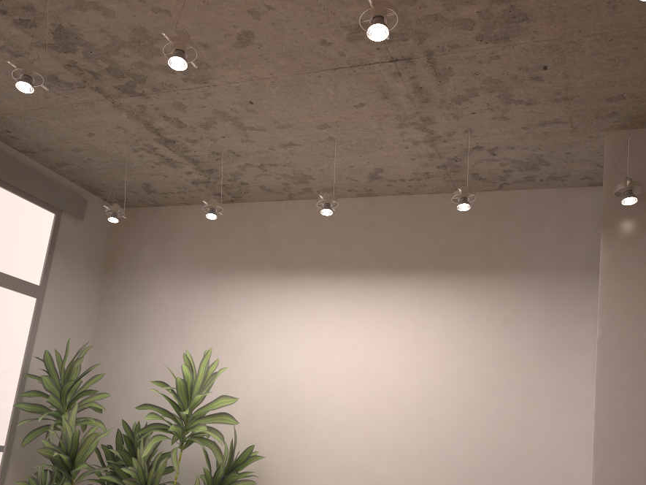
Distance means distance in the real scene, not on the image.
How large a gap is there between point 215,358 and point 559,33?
3.24m

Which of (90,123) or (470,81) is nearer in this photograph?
(470,81)

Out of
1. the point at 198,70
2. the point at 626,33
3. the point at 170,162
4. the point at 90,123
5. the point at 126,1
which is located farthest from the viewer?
the point at 170,162

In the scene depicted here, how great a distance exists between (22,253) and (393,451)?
3079 mm

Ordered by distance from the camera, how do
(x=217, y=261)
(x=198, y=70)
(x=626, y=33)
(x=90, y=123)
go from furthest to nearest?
1. (x=217, y=261)
2. (x=90, y=123)
3. (x=198, y=70)
4. (x=626, y=33)

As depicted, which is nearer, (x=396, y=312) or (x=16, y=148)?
(x=396, y=312)

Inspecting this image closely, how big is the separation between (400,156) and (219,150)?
3.96ft

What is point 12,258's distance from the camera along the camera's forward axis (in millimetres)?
4736

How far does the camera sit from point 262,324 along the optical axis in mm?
4834

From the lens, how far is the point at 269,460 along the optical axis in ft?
14.6

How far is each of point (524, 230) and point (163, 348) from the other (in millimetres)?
2885

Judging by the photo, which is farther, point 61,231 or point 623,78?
point 61,231

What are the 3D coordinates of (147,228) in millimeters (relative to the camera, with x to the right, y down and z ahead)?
(-1508, -119, 5588)

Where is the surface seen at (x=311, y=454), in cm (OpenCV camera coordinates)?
(-8, 147, 434)

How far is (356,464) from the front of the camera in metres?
4.19

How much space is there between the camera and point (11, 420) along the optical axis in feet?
15.2

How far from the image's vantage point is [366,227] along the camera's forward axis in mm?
4765

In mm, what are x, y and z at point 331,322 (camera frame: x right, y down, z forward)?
(63, 576, 4616)

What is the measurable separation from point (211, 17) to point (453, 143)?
5.23 ft

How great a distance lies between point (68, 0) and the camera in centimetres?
310

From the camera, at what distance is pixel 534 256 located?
422 cm

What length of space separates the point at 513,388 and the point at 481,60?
78.5 inches

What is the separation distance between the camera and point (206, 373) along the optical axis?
4160mm
